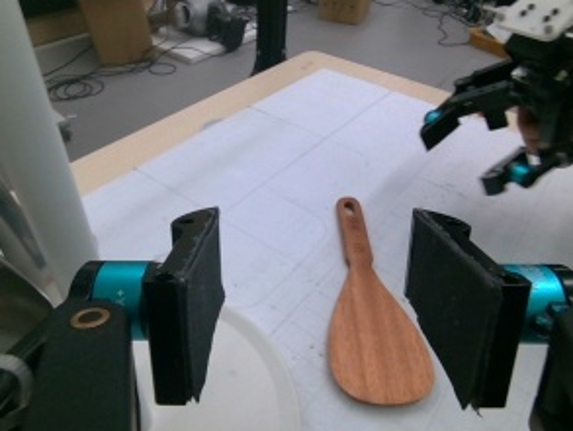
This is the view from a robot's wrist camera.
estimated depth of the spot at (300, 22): 2.92 m.
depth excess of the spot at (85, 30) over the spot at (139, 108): 0.61 m.
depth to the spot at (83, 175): 0.49 m.
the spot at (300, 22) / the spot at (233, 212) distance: 2.81 m.
